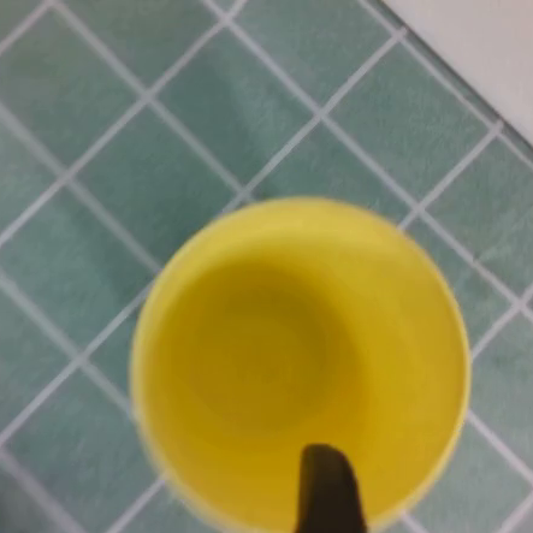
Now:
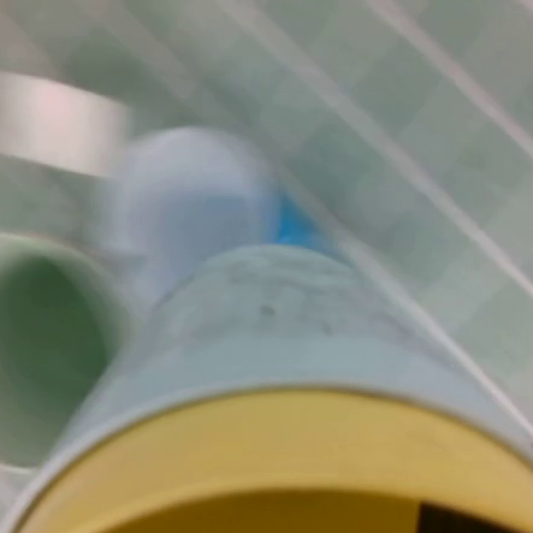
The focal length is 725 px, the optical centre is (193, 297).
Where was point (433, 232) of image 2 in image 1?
[83, 413]
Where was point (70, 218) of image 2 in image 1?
out of view
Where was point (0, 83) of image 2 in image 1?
out of view
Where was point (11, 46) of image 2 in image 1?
out of view
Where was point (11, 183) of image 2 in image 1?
out of view
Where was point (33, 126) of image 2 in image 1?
out of view
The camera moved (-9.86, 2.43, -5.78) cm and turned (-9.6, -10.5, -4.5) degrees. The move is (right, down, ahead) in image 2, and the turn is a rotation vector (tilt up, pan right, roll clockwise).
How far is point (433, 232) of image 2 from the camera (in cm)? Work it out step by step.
Match in image 1: (83, 413)
Lens distortion: small
Without the rotation = (83, 413) rotated by (9.6, 10.5, 4.5) degrees = (214, 286)
Disparity in x = 214 - 433 = -219 px
Pixels from centre = 214 - 193 = 21 px
Depth = (focal length * move right - pixels from centre * move ahead) / disparity = (725 * (-9.86) - 21 * (-5.78)) / (-219) = (-7148.5 - (-121.38)) / (-219) = -7027.12 / (-219) = 32.1 cm
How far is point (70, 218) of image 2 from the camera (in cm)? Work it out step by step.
Match in image 1: out of view, so can't triangulate
Depth: about 34.2 cm
